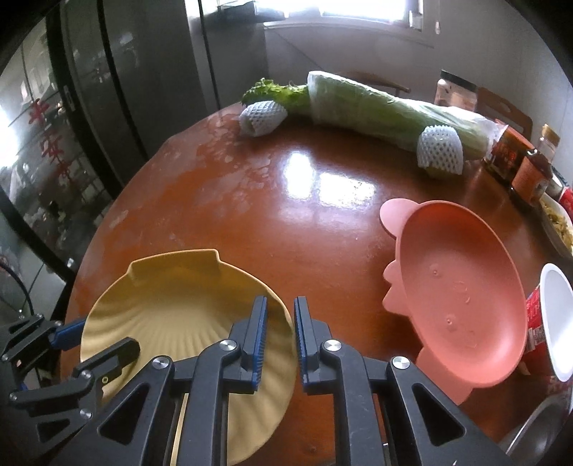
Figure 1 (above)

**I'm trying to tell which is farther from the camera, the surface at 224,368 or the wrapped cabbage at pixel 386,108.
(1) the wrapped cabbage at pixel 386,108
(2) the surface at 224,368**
(1) the wrapped cabbage at pixel 386,108

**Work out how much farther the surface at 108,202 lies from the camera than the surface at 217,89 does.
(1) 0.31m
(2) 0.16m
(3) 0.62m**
(3) 0.62m

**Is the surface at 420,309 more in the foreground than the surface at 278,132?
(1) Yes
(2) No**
(1) Yes

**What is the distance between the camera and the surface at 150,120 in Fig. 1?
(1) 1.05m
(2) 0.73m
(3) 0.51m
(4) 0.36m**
(2) 0.73m

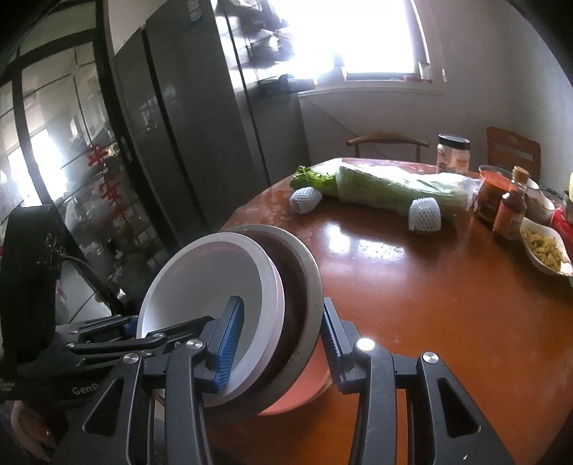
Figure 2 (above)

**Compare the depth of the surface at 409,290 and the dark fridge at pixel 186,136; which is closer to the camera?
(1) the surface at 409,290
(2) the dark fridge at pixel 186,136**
(1) the surface at 409,290

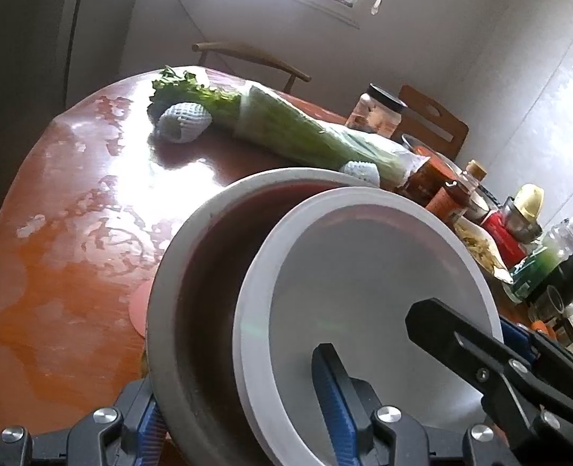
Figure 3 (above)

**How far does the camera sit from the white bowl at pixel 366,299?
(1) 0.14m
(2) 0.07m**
(1) 0.14m

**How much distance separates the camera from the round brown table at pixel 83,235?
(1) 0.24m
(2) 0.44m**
(1) 0.24m

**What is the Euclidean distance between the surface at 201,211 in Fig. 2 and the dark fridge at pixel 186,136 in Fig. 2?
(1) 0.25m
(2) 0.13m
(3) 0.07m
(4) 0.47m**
(4) 0.47m

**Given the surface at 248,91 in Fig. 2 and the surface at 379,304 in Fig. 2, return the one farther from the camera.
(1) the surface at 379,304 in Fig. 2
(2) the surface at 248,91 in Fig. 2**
(2) the surface at 248,91 in Fig. 2

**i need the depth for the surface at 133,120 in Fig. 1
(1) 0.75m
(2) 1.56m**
(1) 0.75m

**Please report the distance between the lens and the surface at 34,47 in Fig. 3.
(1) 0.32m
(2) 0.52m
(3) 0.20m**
(2) 0.52m

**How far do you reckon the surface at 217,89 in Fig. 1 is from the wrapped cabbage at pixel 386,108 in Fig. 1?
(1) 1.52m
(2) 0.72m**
(2) 0.72m

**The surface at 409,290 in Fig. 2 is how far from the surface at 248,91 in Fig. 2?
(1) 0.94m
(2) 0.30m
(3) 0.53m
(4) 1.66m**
(1) 0.94m

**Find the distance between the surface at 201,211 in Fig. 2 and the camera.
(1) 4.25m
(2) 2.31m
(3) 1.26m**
(3) 1.26m

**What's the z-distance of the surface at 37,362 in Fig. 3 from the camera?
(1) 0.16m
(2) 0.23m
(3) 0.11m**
(1) 0.16m

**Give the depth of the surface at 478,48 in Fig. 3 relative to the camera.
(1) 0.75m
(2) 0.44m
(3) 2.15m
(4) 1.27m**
(4) 1.27m

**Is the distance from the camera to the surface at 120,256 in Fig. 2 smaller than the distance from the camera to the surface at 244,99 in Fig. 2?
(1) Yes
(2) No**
(2) No

